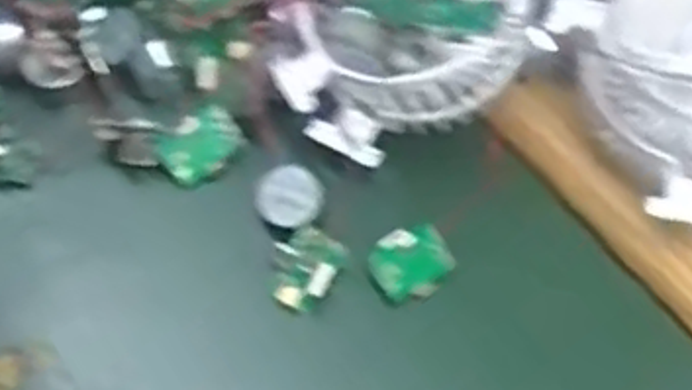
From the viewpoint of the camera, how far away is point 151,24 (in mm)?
448

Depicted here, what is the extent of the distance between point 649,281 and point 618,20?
4.06 inches

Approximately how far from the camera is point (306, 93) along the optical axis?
429mm

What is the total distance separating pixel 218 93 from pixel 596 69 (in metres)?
0.147

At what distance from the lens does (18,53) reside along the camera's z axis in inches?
16.98

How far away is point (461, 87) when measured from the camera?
16.76 inches

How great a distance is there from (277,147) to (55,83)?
0.302 ft

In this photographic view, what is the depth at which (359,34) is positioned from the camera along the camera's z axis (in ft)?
1.428

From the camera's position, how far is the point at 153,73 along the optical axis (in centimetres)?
43.8

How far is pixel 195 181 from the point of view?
0.435 metres

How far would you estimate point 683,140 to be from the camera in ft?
1.392

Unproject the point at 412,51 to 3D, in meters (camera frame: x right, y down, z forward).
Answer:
(0.026, -0.056, 0.429)

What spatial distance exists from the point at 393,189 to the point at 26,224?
0.472 ft

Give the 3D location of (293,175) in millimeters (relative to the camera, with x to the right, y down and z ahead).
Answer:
(-20, -8, 425)

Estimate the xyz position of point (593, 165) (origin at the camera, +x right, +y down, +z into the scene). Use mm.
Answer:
(99, -12, 448)

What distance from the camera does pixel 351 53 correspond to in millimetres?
434

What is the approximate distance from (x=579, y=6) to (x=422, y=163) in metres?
0.088
